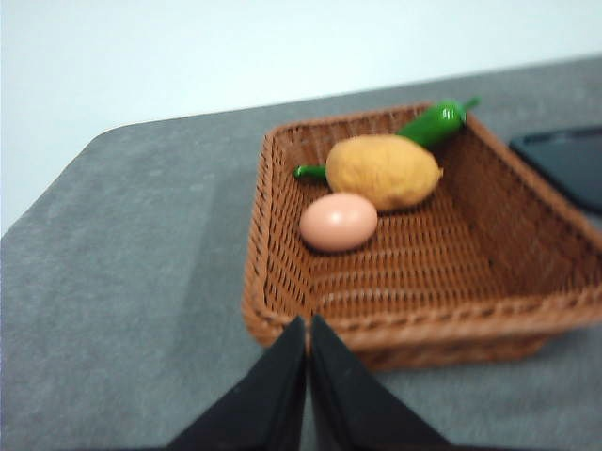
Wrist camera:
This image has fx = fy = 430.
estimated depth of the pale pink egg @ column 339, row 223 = 12.1 inches
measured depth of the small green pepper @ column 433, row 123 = 15.1 inches
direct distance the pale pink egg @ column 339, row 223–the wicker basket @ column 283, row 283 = 2.6 inches
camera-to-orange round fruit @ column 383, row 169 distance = 13.1 inches
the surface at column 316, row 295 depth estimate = 11.6 inches
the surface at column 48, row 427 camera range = 9.5 inches
